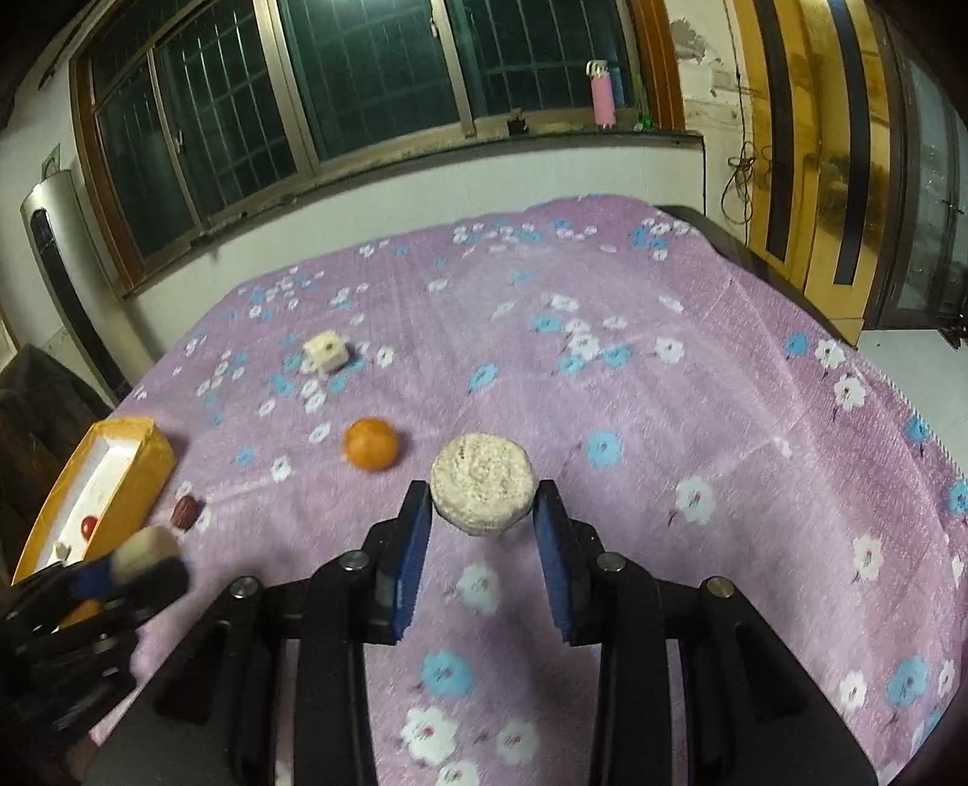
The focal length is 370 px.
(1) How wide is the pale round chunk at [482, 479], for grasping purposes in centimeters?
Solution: 3.1
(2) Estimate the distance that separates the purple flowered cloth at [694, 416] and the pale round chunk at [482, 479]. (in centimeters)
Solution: 13.7
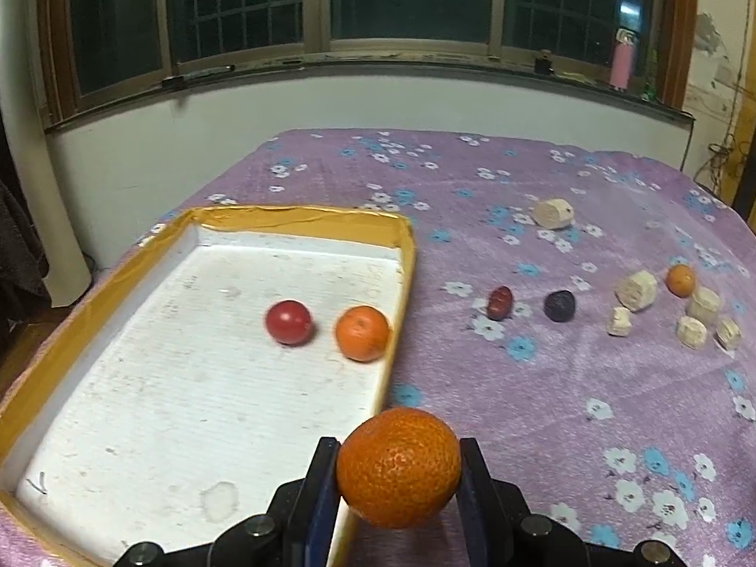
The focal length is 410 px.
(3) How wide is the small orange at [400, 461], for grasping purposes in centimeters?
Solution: 3.4
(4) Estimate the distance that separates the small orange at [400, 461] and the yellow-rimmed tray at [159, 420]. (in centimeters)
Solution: 18.4
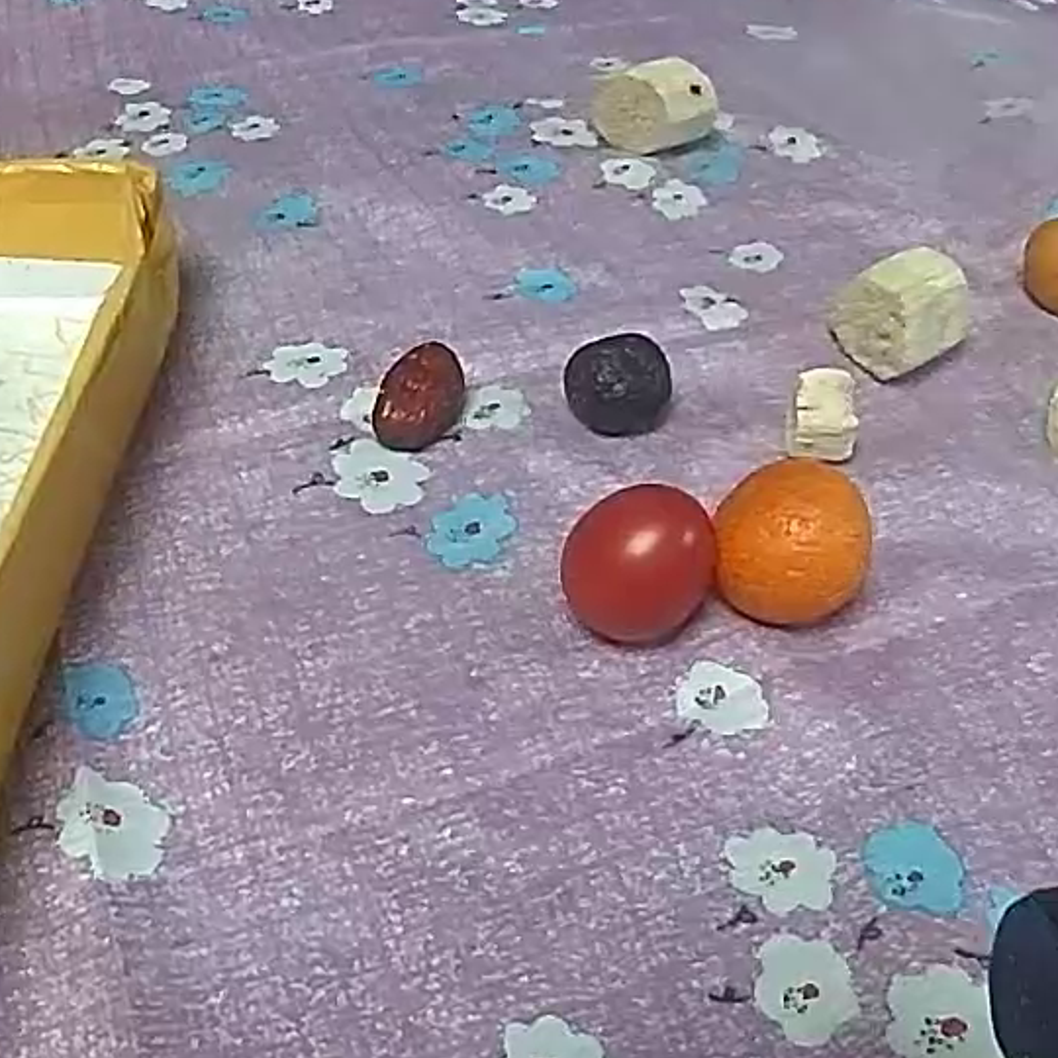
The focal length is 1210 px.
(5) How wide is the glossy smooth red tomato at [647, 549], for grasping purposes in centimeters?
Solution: 2.9
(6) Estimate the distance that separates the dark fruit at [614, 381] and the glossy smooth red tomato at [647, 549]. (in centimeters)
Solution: 6.4
